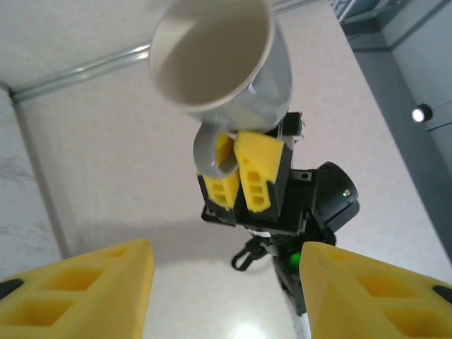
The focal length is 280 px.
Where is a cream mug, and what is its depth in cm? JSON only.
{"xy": [220, 66], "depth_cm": 18.4}
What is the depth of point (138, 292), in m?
0.081
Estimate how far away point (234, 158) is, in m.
0.191
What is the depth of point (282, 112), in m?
0.210
